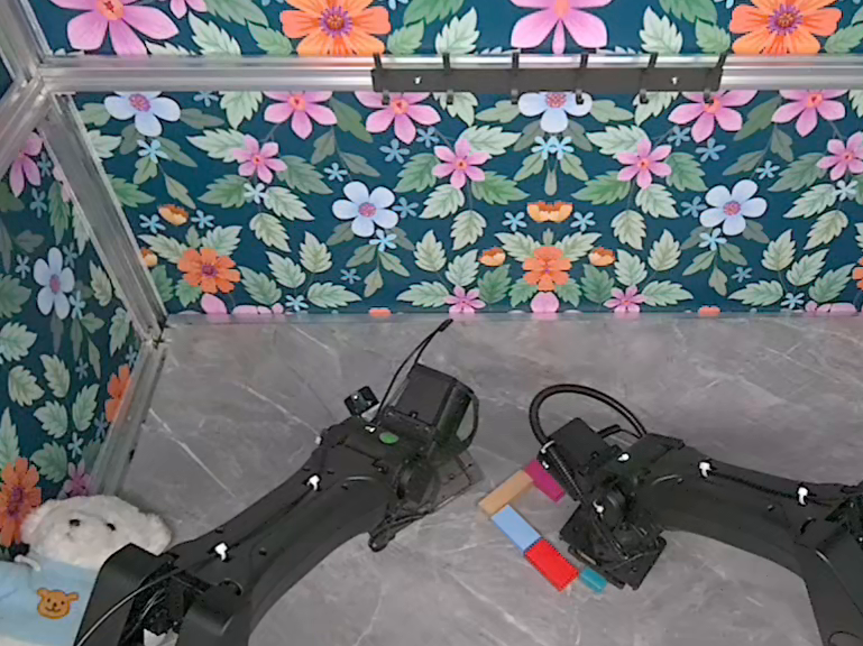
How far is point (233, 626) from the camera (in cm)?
46.0
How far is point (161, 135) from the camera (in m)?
1.027
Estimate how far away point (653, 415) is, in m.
1.119
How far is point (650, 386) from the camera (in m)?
1.148
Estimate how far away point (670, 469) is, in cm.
69.6
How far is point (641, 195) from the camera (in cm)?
110.4
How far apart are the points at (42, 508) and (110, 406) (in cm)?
24.6
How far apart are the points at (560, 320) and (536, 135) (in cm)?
30.9
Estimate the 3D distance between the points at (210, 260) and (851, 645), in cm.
98.9
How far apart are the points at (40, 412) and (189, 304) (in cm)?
30.7
